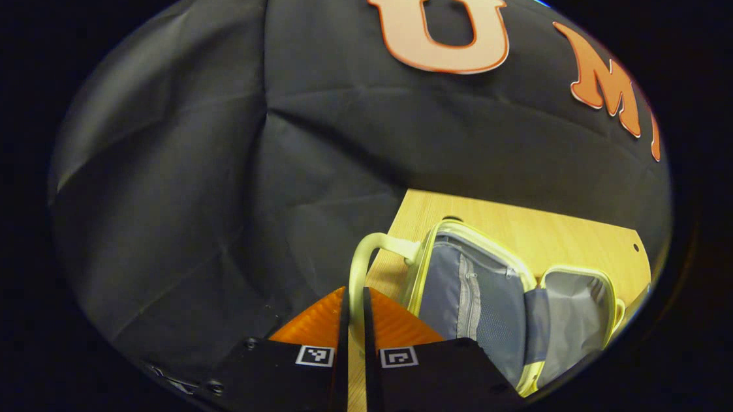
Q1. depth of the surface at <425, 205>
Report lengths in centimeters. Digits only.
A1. 54.8

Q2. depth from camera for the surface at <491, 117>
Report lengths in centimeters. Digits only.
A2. 39.2

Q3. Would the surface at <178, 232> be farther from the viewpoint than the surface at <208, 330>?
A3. no

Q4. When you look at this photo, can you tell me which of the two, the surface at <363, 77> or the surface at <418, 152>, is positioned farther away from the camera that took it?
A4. surface at <418, 152>

